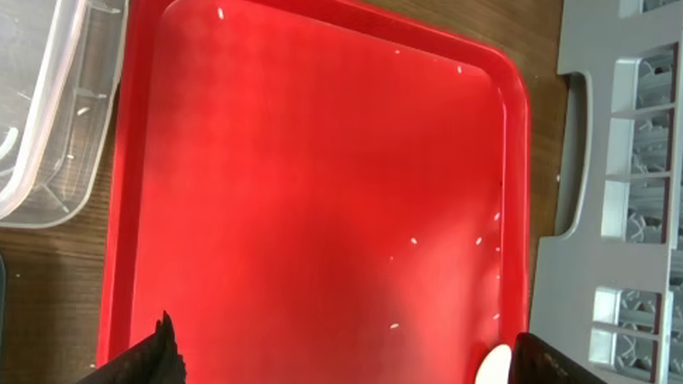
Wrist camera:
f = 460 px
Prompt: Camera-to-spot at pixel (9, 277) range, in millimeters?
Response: 216 millimeters

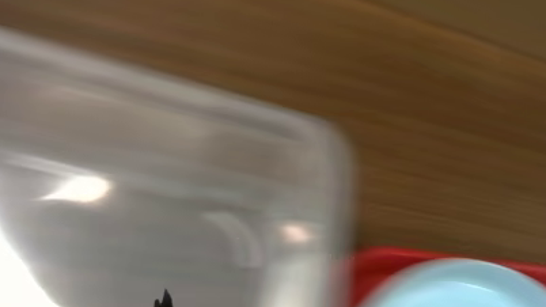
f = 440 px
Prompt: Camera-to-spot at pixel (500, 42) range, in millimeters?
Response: 363 millimeters

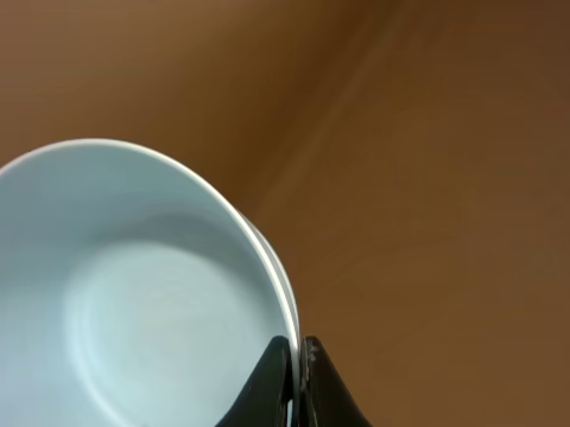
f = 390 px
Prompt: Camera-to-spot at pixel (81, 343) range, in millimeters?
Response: 126 millimeters

